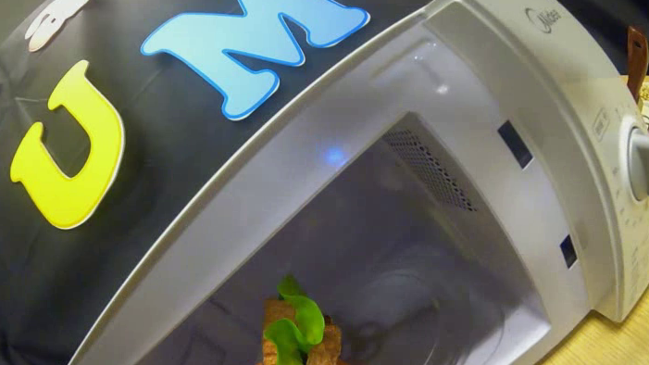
Question: What's the camera's distance to the spot at 248,106?
Answer: It's 43.3 cm away.

Question: Compute the depth of the spot at 369,31 in camera coordinates.
Answer: 44.8 cm or so.

Question: Report the depth value at the spot at 86,280.
Answer: The spot at 86,280 sits about 39.0 cm away.

Question: From where this photo was taken, how far away is the spot at 156,141?
Answer: Looks like 41.9 cm.

Question: How far back from the lens is the spot at 43,221?
Answer: It's roughly 38.3 cm from the lens.

Question: The spot at 248,106 to the spot at 43,221, how far?
Answer: The distance is about 47.1 cm.

Question: If I drew a straight line from the spot at 369,31 to the spot at 156,141, how long would it be?
Answer: Approximately 40.5 cm.

